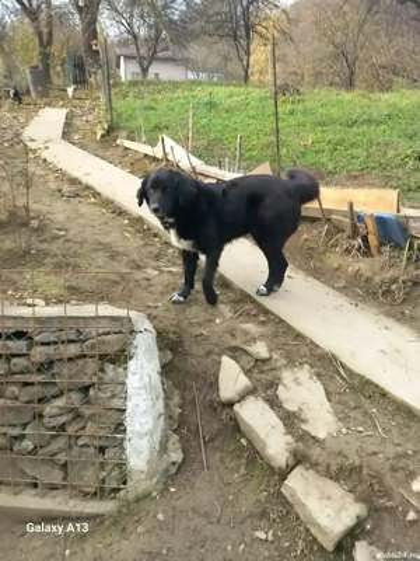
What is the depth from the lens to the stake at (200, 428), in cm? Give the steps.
Edge pixels: (194, 383), (205, 472)
True span across the line of sight ≈ 35.9 cm
Span in the image = √((205 - 194)² + (472 - 383)²) = 90 px
Focal length ≈ 440 px
Distance = focal length × true span / span in the image = 440 × 35.9 / 90 = 175.5 cm
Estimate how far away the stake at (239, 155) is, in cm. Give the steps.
Edge pixels: (239, 133), (237, 172)
True span across the line of sight ≈ 36.1 cm
Span in the image = √((239 - 237)² + (172 - 133)²) = 39 px
Distance = focal length × true span / span in the image = 440 × 36.1 / 39 = 407.3 cm
